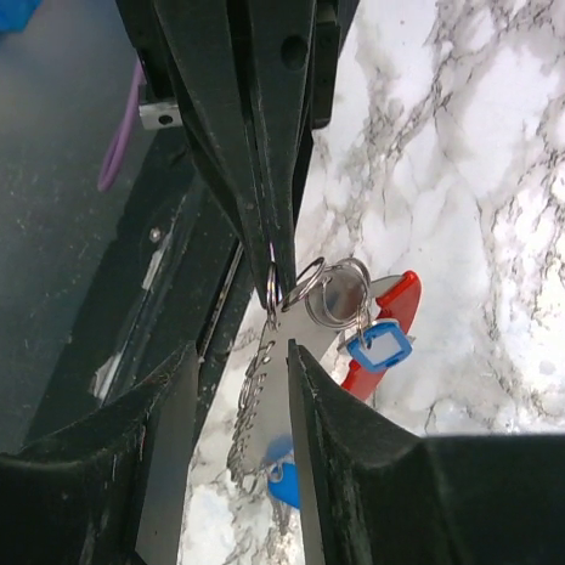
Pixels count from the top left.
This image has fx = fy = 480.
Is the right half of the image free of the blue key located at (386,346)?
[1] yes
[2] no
[2] no
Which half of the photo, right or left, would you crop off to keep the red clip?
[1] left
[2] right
[1] left
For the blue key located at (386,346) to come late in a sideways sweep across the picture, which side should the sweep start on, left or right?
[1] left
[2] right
[1] left
